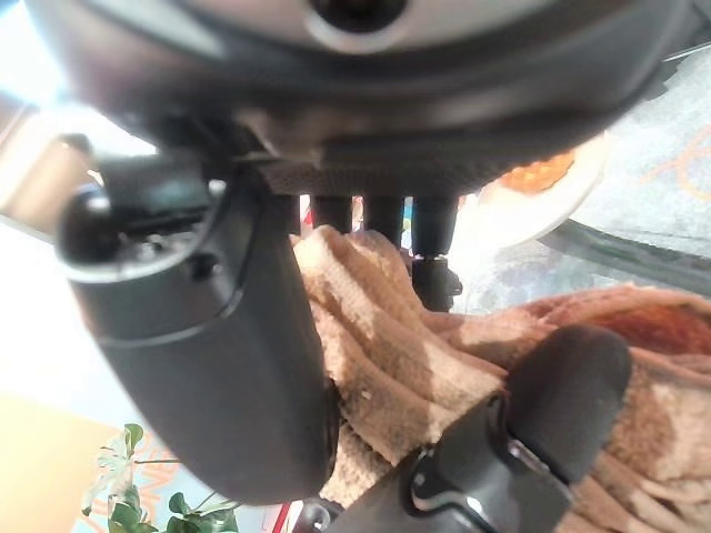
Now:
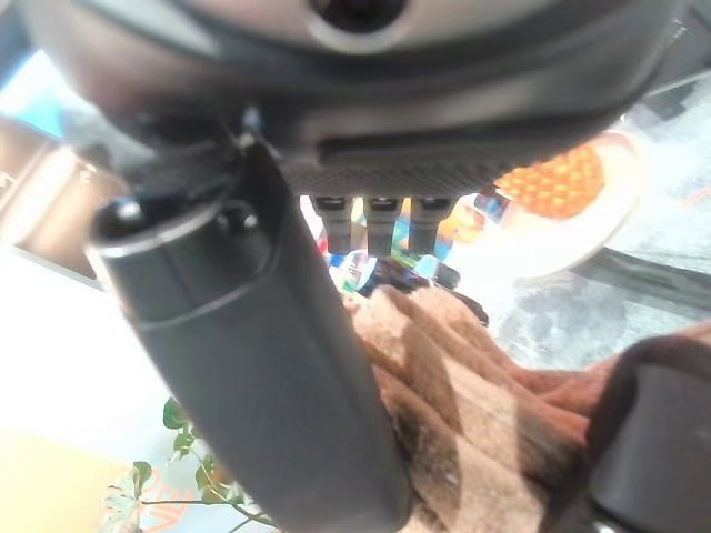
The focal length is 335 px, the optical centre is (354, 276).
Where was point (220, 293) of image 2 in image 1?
moved
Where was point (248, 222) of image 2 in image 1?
moved
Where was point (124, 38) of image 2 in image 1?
on the gripper
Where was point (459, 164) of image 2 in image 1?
on the gripper
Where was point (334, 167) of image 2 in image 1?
on the gripper
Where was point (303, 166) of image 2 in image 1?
on the gripper
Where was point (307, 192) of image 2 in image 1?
on the gripper
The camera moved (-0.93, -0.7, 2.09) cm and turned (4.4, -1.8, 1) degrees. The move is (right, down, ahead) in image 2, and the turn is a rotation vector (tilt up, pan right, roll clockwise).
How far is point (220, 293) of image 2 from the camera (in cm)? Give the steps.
Same point in image 1: it moved, so can't triangulate
Depth by eye ≈ 5.4 cm
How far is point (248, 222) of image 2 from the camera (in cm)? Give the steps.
Same point in image 1: it moved, so can't triangulate
Depth by eye ≈ 5.3 cm
